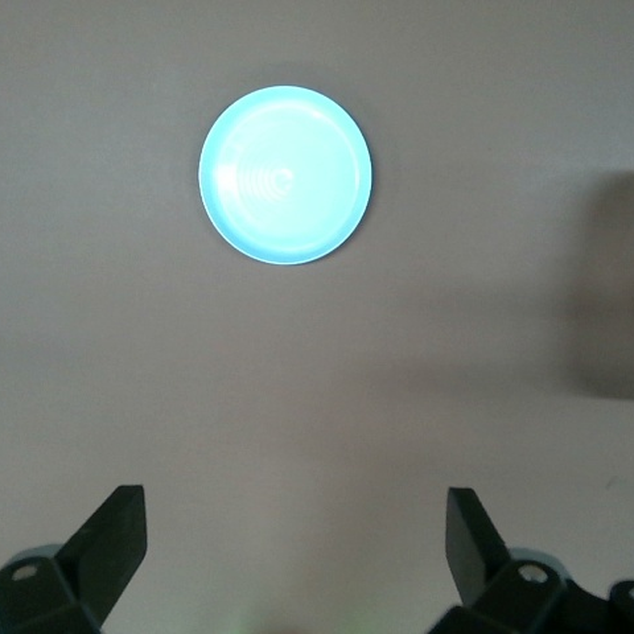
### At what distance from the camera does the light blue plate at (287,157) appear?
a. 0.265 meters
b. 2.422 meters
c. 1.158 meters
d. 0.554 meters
d

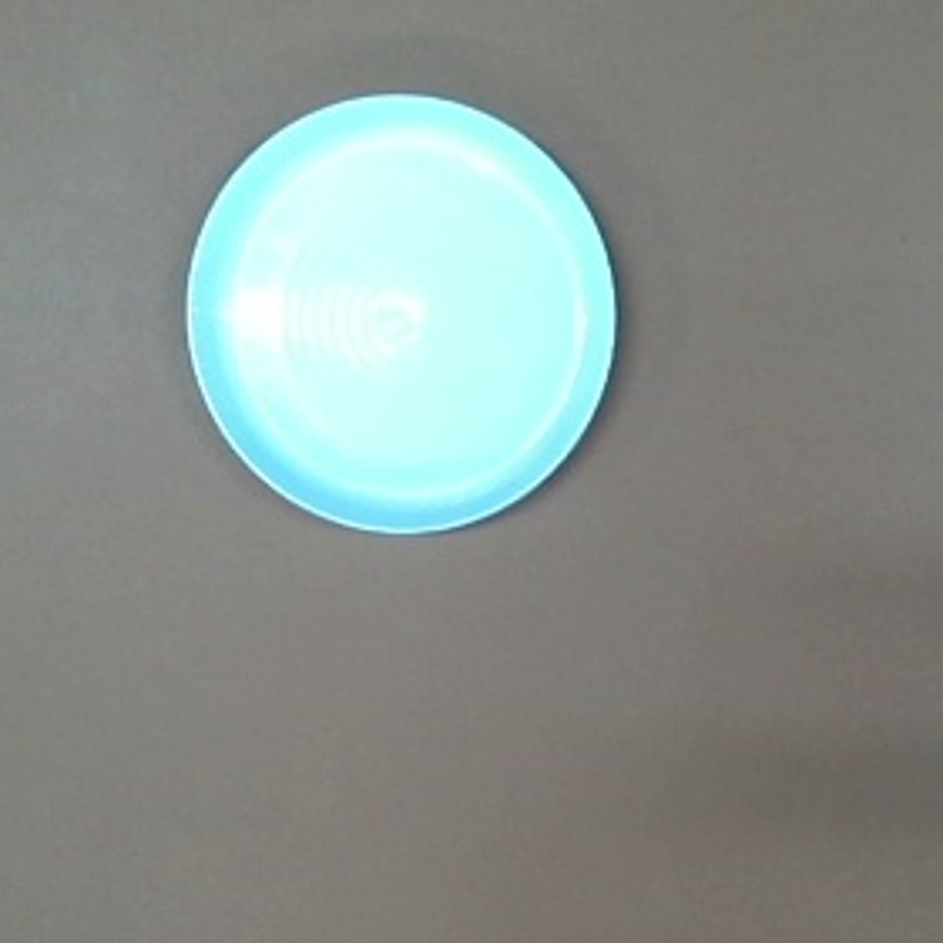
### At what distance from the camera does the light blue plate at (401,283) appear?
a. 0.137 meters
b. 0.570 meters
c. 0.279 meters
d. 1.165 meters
b

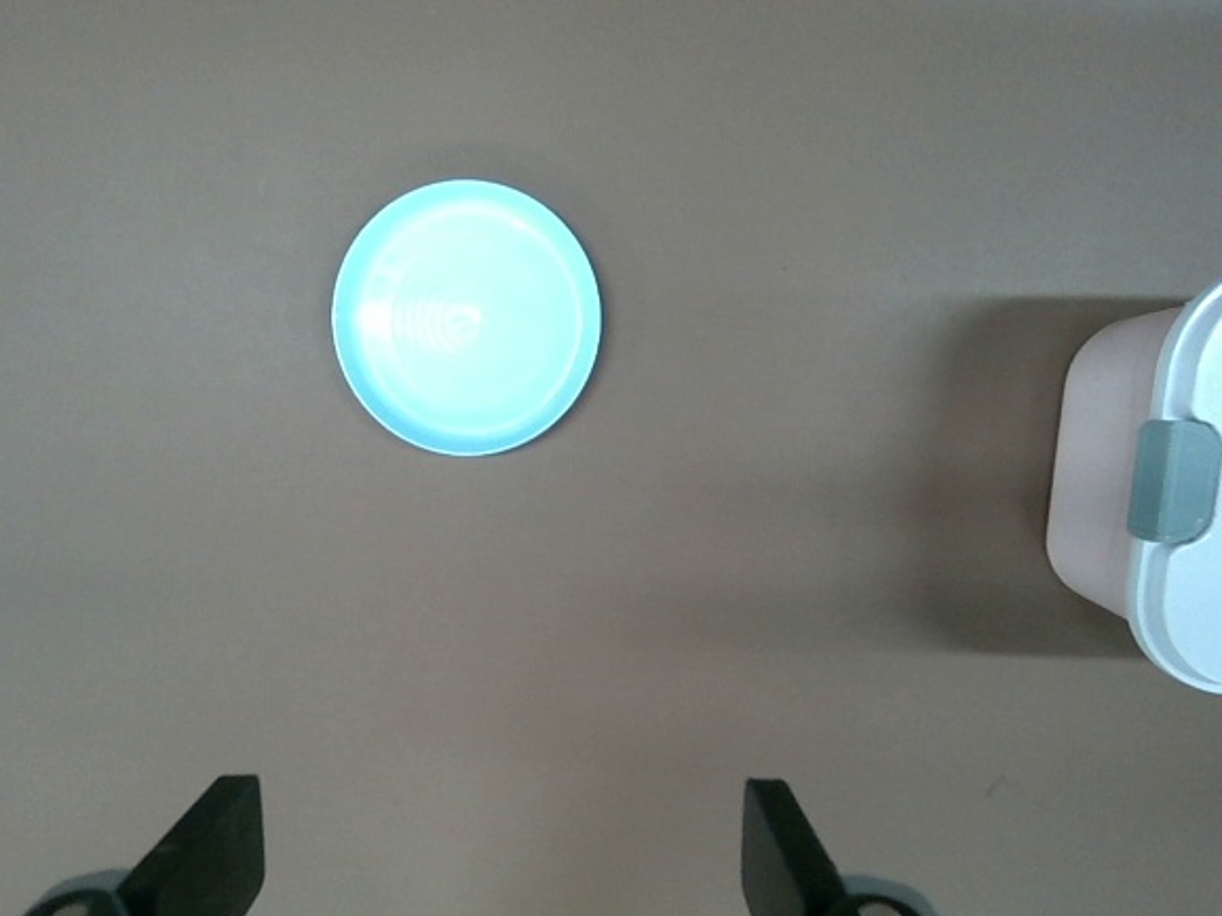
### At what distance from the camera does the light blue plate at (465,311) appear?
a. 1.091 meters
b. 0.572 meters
b

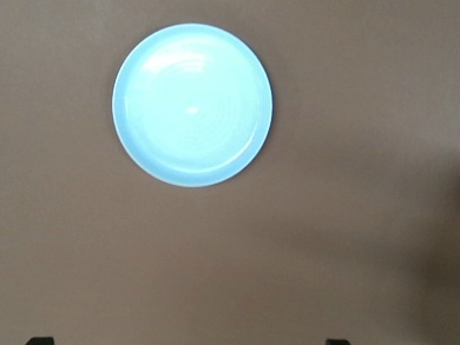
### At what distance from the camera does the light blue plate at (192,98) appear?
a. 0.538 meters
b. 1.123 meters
a

